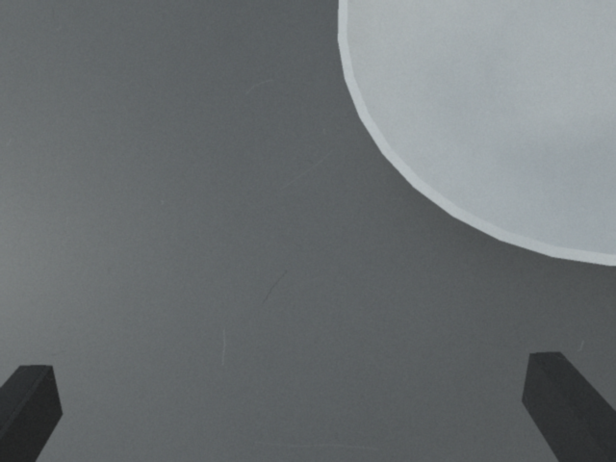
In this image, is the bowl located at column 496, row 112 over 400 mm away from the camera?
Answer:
Nope.
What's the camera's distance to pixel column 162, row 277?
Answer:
224 mm.
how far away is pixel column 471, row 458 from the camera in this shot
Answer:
181 mm.
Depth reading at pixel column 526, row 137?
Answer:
194 mm.
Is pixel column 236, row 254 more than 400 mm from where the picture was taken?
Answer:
Nope.
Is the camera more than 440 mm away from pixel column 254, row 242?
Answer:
Nope.
